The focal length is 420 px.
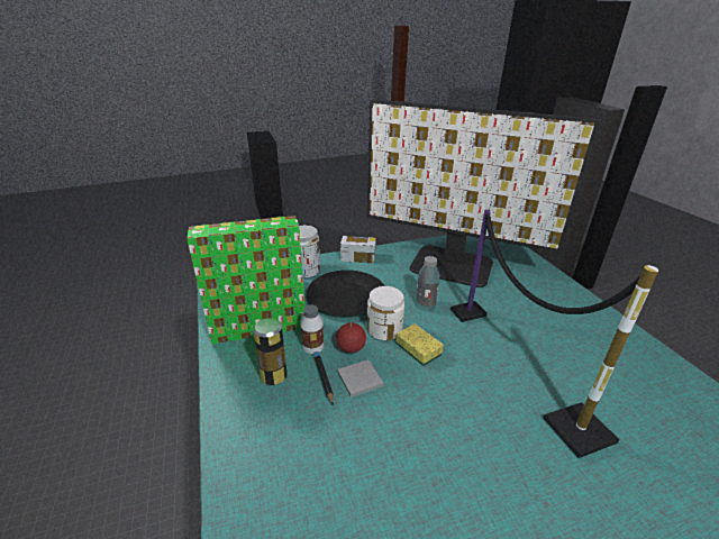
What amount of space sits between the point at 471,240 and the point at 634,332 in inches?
21.08

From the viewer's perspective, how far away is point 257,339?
0.77 metres

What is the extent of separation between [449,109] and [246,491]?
912 mm

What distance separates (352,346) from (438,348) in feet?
0.60

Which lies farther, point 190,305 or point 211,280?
point 190,305

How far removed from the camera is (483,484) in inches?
26.06

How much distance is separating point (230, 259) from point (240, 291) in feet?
0.26

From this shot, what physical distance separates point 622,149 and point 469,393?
68.01 inches

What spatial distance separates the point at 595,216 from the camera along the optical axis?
2160 mm

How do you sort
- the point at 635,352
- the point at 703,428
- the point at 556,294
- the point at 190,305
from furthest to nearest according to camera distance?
the point at 190,305 > the point at 556,294 > the point at 635,352 > the point at 703,428

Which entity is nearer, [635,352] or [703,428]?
[703,428]

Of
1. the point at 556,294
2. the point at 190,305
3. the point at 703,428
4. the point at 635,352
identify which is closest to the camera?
the point at 703,428

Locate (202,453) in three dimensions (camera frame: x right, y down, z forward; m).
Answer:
(-0.264, 0.310, 0.703)

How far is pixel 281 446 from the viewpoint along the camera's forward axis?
71.6 cm

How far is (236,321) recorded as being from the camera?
0.92m

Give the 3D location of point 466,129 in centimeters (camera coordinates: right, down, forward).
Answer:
(26.3, -34.3, 102.4)

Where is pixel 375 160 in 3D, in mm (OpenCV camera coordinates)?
(45, -303, 1155)

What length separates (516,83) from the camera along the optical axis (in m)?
2.21

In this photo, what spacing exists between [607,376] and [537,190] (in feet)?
1.70

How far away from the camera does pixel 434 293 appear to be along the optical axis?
3.347 feet

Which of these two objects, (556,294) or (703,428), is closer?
(703,428)

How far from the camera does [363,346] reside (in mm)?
897

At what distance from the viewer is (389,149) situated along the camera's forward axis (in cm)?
112.6
